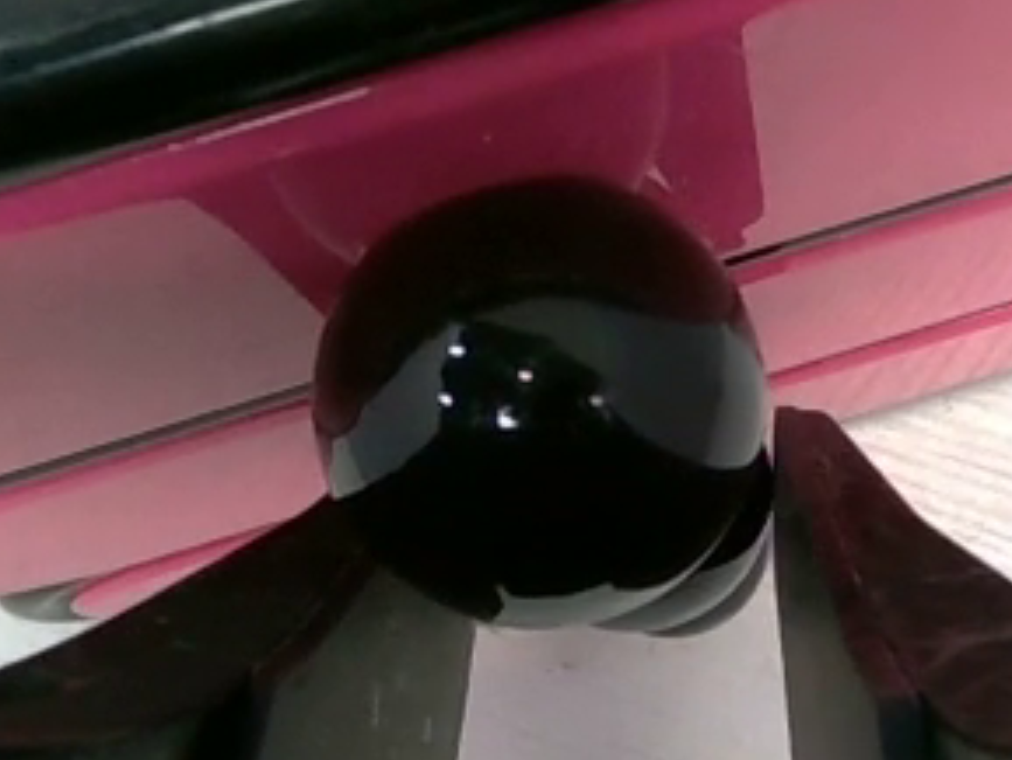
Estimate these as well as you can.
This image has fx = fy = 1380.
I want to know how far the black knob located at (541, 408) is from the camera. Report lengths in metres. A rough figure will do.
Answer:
0.09
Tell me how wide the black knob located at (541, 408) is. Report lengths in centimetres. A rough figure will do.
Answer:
3
